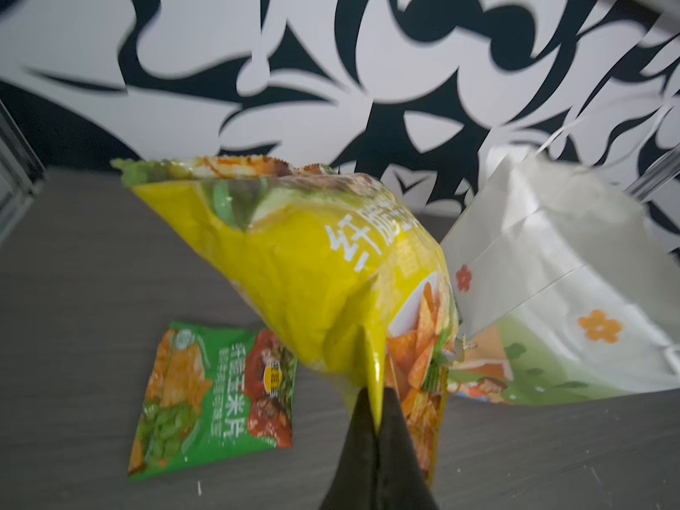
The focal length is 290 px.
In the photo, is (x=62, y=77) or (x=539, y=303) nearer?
(x=539, y=303)

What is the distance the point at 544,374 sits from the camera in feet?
0.81

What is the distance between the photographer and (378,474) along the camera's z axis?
0.213 feet

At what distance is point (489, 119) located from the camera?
0.47 metres

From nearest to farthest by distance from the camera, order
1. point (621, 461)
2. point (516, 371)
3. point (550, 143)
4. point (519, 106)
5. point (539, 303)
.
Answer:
point (539, 303) < point (516, 371) < point (621, 461) < point (519, 106) < point (550, 143)

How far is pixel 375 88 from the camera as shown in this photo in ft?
1.39

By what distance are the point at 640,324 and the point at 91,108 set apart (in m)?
0.64

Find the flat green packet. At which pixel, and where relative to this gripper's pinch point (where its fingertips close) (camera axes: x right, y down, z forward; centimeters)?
(216, 398), offset (-12.8, 8.3, 20.5)

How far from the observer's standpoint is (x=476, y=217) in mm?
278

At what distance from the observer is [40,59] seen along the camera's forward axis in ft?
1.24

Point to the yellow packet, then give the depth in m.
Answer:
(309, 273), 0.078 m

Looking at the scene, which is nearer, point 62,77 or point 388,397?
point 388,397

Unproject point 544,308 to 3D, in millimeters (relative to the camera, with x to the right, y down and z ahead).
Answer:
(166, 40, 213)

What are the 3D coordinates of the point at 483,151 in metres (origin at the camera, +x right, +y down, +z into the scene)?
(0.284, -0.192, 0.523)

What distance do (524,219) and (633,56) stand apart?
0.47 metres

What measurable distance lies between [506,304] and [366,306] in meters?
0.21

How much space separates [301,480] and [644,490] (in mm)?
461

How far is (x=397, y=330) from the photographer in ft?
0.30

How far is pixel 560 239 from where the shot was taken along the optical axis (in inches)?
8.00
